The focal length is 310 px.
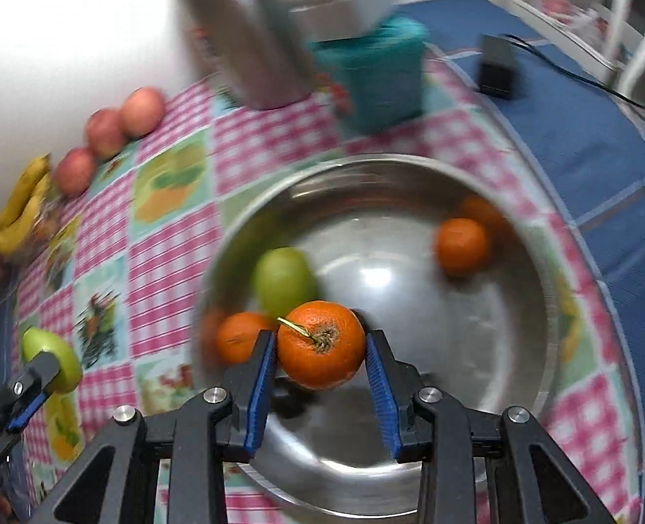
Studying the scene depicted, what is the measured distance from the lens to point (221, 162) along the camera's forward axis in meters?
0.282

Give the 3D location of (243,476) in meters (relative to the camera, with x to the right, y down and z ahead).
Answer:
(-0.057, 0.157, 0.177)

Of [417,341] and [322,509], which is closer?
[322,509]

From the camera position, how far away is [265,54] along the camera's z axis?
235mm

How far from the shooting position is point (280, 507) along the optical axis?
0.527 feet

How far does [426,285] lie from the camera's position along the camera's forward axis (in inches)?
7.55

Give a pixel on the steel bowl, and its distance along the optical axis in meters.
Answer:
(537, 317), 0.143 meters

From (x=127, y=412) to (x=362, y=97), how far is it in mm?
234

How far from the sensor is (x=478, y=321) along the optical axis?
173 millimetres

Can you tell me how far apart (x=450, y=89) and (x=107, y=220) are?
0.421m

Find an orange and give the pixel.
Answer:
(321,344)

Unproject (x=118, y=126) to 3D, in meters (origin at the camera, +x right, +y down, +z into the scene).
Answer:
(-0.300, -0.200, 0.341)

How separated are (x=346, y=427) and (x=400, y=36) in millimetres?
268

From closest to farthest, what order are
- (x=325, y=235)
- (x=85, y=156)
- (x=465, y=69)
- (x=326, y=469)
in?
(x=326, y=469) < (x=325, y=235) < (x=465, y=69) < (x=85, y=156)

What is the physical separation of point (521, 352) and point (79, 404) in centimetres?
42.7

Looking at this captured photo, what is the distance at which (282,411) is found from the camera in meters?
0.171

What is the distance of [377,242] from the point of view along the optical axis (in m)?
0.211

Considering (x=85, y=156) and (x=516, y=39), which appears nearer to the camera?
(x=516, y=39)

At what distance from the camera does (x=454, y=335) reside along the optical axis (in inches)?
6.92
